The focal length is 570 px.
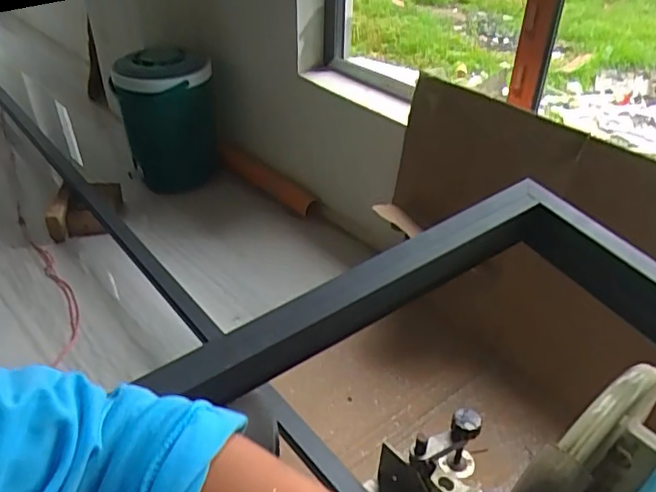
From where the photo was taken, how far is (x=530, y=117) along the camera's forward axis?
0.956 meters

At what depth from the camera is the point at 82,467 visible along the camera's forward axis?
0.872 feet

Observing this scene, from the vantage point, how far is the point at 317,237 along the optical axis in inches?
61.23

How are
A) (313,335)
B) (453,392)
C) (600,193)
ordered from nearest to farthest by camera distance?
(313,335) → (600,193) → (453,392)

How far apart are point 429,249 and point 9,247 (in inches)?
51.12

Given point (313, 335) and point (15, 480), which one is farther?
point (313, 335)

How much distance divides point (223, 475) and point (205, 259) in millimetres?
1159

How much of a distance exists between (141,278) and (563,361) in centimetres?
85.9

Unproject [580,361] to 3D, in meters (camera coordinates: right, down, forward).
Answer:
(0.402, 0.185, 0.912)

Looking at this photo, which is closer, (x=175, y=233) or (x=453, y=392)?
(x=453, y=392)

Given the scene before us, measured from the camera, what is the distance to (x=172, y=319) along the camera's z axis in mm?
1188

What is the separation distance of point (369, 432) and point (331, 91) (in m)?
0.834

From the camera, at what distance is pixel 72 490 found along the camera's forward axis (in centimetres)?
26.1

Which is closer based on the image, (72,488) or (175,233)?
(72,488)

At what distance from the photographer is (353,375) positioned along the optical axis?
3.535 feet

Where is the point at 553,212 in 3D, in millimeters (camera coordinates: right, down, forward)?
(208, -31, 527)

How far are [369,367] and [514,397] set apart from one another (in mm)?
269

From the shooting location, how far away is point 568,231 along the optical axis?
0.528m

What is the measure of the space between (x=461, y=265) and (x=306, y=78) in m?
1.052

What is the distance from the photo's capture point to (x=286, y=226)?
1.610m

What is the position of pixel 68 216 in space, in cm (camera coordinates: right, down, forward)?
(-67.3, -7.8, 148.2)

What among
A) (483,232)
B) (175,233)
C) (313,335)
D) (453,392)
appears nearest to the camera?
(313,335)

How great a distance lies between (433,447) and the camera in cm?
75.2
